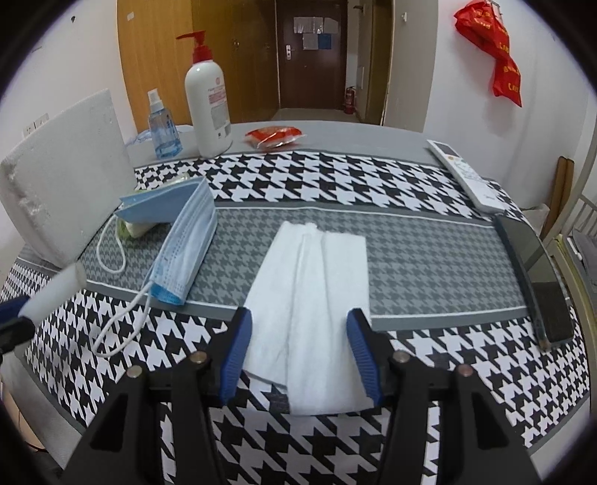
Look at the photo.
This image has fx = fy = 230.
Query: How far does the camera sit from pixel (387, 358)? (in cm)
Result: 7.6 cm
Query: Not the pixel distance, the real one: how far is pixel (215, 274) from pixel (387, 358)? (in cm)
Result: 13.2 cm
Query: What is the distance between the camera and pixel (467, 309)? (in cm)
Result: 13.4 cm
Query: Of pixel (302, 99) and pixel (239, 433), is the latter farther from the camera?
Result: no
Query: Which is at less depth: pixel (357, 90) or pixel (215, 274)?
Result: pixel (215, 274)
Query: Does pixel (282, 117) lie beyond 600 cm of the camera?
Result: no
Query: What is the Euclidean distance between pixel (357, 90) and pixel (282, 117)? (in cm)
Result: 119.7 cm
